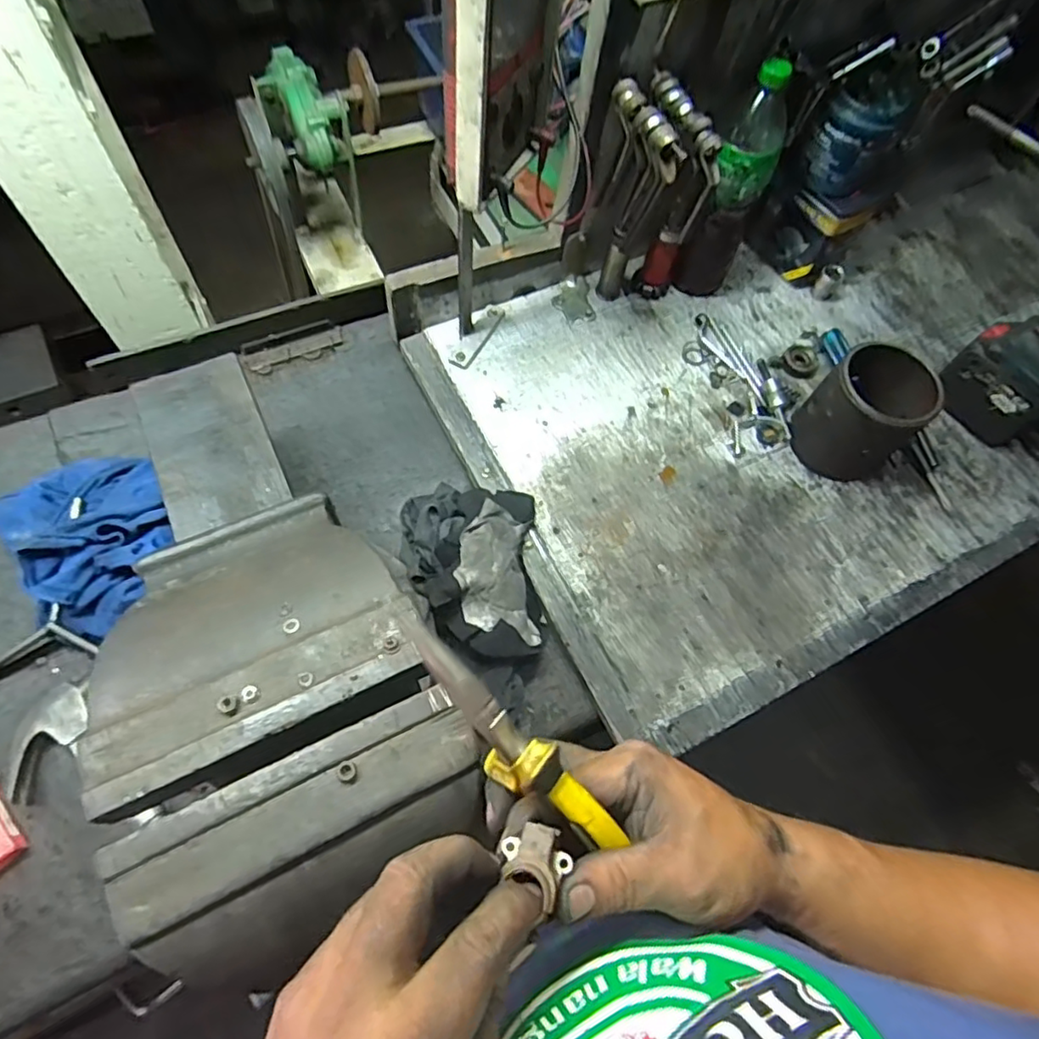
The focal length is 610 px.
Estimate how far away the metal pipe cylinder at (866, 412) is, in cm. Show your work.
Endpoints: (807, 469), (918, 357)
True size ≈ 18.3 cm
Apparent size = √((918 − 807)² + (469 − 357)²) = 158 px
Depth = focal length × true size / apparent size = 610 × 18.3 / 158 = 70.7 cm
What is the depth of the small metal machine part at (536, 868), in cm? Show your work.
Endpoints: (499, 842), (557, 902)
True size ≈ 3.8 cm
Apparent size = √((557 − 499)² + (902 − 842)²) = 83 px
Depth = focal length × true size / apparent size = 610 × 3.8 / 83 = 27.9 cm
